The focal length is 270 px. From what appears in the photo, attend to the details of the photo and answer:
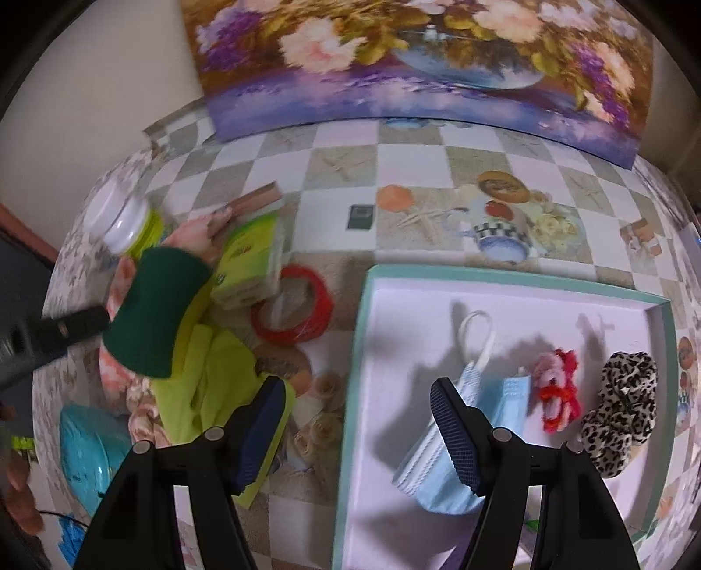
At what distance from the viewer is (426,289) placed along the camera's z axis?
0.577 feet

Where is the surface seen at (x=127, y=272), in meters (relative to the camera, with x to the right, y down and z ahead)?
(-0.177, -0.028, 0.152)

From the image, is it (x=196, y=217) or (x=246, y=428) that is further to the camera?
(x=196, y=217)

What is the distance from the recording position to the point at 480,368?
0.473 feet

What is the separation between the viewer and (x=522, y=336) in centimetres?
16.0

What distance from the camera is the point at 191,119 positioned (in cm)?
27.6

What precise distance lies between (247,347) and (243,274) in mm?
57

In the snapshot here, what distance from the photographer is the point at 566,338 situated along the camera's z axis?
6.05 inches

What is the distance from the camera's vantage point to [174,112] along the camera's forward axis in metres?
0.26

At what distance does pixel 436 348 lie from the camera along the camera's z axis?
16.6 cm

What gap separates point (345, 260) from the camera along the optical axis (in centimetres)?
19.6

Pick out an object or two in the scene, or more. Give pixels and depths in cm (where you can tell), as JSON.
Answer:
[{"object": "red-and-pink yarn tie", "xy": [559, 395]}, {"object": "light blue pleated face mask", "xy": [442, 478], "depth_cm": 12.4}, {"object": "purple flower painting", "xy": [420, 57]}, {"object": "leopard-print scrunchie", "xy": [622, 408]}]

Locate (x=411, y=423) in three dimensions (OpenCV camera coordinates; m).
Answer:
(0.035, 0.071, 0.154)

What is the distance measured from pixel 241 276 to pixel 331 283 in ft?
0.21

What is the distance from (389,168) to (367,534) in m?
0.29

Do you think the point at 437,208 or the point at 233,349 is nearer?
the point at 233,349

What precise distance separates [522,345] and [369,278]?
115 mm

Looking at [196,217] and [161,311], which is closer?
[161,311]
